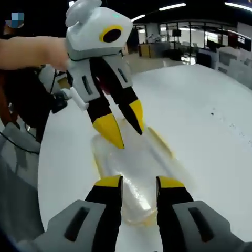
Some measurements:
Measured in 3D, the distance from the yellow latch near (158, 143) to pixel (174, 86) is 0.32 metres.
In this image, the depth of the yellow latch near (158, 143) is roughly 0.25 metres.
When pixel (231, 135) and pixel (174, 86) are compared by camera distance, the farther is pixel (174, 86).
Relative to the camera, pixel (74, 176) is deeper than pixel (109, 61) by 0.09 metres.
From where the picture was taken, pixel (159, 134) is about 0.27 metres away.
